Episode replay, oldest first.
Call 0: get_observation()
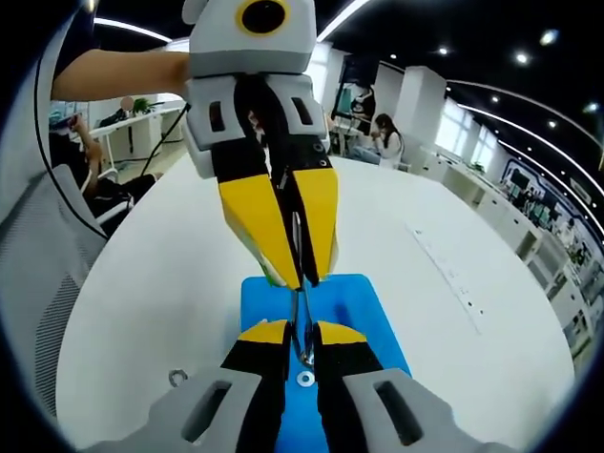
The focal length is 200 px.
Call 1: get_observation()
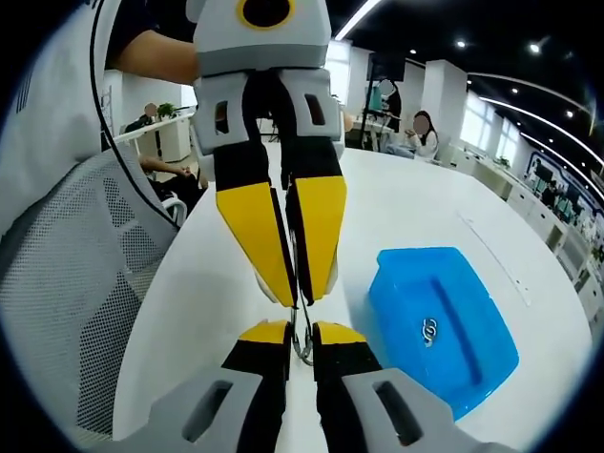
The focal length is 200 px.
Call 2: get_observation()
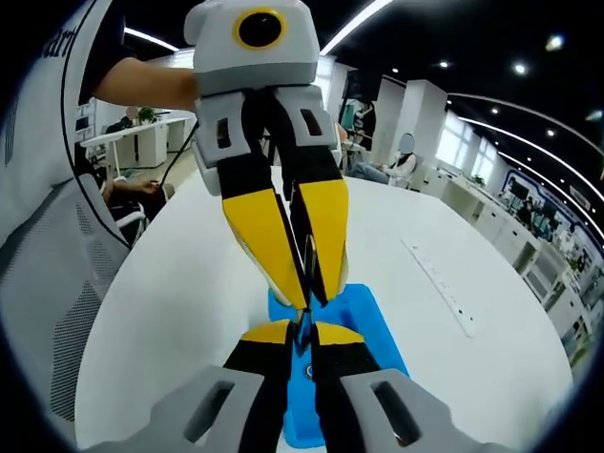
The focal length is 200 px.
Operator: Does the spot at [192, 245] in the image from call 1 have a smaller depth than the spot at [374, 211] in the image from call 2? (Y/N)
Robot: Y
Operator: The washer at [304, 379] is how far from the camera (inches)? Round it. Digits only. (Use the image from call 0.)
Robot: 6
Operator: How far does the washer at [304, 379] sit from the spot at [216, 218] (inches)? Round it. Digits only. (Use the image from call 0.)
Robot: 11
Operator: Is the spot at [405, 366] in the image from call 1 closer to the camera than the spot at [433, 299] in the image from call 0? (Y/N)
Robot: Y
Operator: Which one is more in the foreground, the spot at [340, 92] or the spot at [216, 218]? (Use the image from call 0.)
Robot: spot at [216, 218]
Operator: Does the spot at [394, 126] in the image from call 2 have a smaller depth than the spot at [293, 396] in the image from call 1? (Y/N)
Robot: N
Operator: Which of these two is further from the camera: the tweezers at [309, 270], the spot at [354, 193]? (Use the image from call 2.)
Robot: spot at [354, 193]
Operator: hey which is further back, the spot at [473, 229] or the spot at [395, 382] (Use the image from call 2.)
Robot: spot at [473, 229]
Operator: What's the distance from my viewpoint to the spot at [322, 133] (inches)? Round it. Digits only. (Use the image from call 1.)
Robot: 3
